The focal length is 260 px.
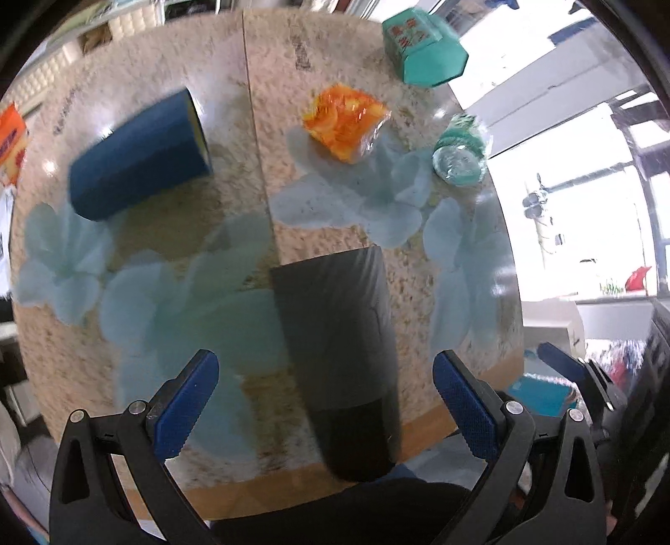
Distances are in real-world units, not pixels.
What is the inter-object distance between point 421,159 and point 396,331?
19.7cm

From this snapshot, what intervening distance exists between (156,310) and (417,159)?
12.02 inches

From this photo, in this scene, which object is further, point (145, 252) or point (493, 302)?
point (493, 302)

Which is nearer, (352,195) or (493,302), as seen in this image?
(352,195)

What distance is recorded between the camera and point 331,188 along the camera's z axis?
8.92 inches

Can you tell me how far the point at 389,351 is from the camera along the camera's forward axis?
156 millimetres

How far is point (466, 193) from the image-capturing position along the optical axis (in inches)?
11.25

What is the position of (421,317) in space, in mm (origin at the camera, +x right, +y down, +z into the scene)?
(94, 39, 248)

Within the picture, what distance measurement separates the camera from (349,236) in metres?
0.229

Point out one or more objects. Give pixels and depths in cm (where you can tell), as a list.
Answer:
- black ribbed cup (339, 331): 14.2 cm
- orange glass (346, 122)
- teal hexagonal box (423, 50)
- clear green glass (459, 153)
- round table (293, 105): 22.1 cm

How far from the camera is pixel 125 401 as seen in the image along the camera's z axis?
0.511 feet

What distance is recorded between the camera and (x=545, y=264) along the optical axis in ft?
5.289

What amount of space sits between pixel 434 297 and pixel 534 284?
6.532 ft

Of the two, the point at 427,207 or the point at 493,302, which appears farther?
the point at 493,302

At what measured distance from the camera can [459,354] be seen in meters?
0.263

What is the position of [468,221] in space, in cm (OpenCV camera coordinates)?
(17.4, -7.2, 28.2)

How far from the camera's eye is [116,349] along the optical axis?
0.519ft

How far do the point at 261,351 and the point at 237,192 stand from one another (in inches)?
5.32
